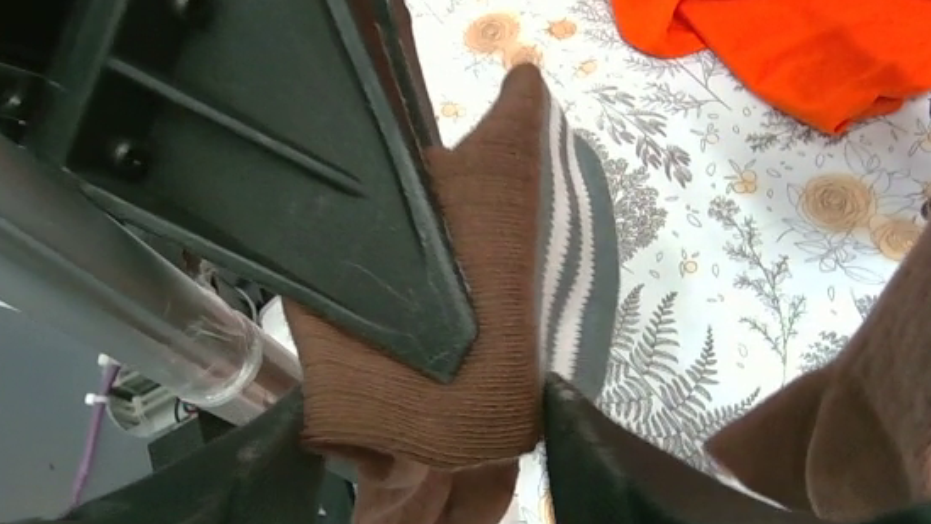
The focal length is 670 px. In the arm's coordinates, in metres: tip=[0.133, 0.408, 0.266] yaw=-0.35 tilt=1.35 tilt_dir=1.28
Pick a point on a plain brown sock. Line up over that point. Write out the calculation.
Plain brown sock: pixel (433, 448)
Where the gripper would land: (433, 388)
Offset right in the picture ≈ 0.007 m
Offset up in the picture ≈ -0.021 m
Picture right, in the arm's axes = (cos(yaw), sin(yaw)) = (cos(-0.35), sin(-0.35)) = (0.939, -0.343)
Picture up, in the arm's axes = (-sin(yaw), cos(yaw)) = (0.343, 0.939)
Move = offset right × picture right + offset up × picture up = 0.007 × (0.939, -0.343) + (-0.021) × (0.343, 0.939) = (-0.001, -0.022) m
New position = tip + move = (0.133, 0.408) + (-0.001, -0.022) = (0.132, 0.386) m
Distance to move = √((-0.001)² + (-0.022)²) = 0.022 m
Lined up to begin with (within 0.02 m)? 0.022 ≥ 0.02, so no
